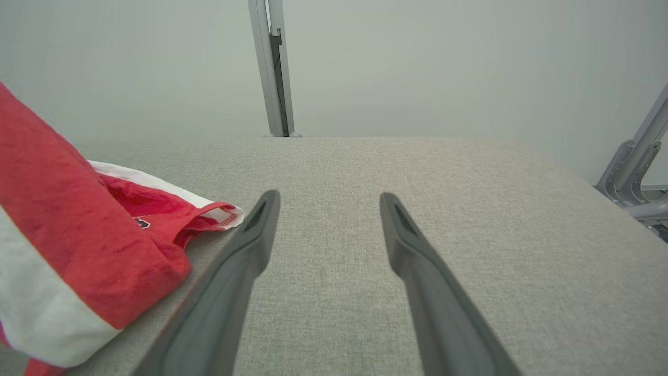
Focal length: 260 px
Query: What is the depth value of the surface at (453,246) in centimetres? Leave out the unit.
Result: 21.2
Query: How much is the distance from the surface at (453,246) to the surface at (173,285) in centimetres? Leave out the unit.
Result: 21.6
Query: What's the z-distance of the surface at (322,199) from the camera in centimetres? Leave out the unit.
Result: 26.5
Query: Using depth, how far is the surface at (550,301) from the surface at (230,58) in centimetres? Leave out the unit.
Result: 71.7
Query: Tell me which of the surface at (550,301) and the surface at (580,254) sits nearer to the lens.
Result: surface at (550,301)
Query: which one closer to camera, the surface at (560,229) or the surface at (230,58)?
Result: surface at (560,229)
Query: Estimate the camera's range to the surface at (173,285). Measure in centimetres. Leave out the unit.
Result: 17.2
